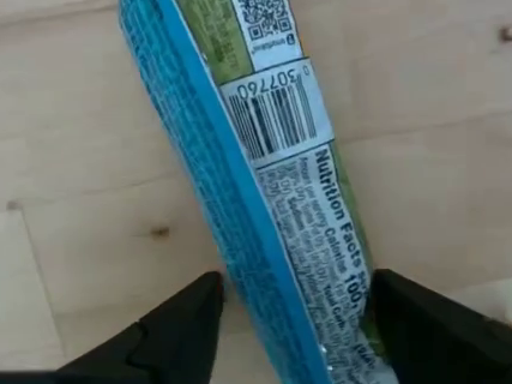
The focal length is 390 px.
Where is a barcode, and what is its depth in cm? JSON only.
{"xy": [272, 115], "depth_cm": 8.5}
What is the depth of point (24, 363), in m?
0.11
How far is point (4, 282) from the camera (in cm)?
10.3
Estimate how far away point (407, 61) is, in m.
0.10
